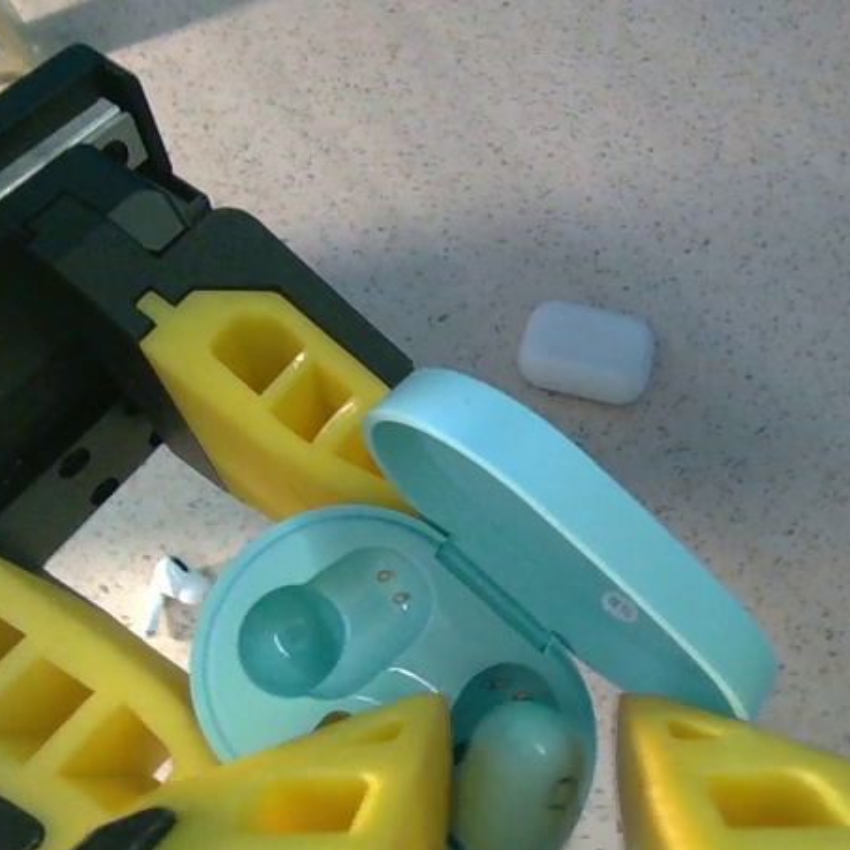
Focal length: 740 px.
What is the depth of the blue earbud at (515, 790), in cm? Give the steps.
Real size ≈ 1.5 cm
Edge pixels: (458, 771), (578, 811)
Apparent size = √((578 − 458)² + (811 − 771)²) = 126 px
Depth = focal length × real size ÷ apparent size = 740 × 1.5 ÷ 126 = 8.8 cm
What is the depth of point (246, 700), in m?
0.09
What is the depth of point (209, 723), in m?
0.09
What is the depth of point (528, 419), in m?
0.07
